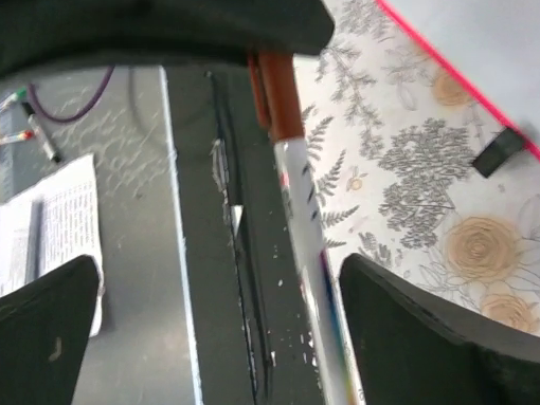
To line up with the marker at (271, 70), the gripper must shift right.
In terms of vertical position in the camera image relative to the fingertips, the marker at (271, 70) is further up.
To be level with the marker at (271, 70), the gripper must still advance 4 cm.
